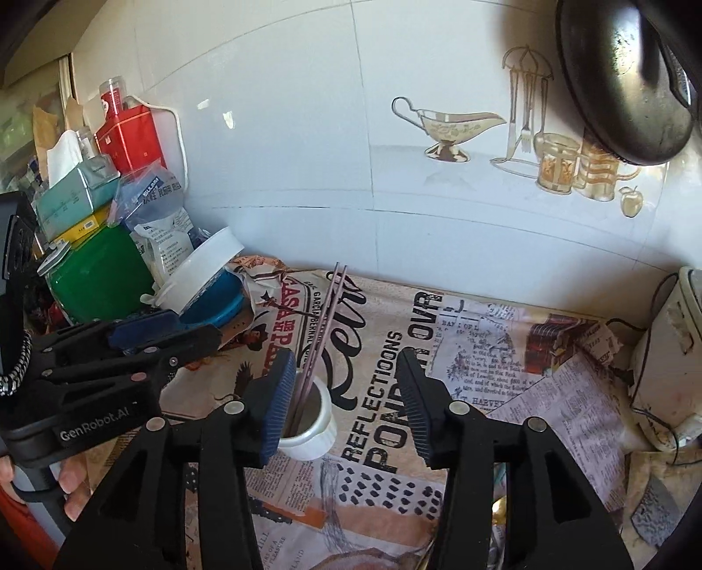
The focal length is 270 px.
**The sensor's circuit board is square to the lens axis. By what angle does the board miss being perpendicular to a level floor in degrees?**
41 degrees

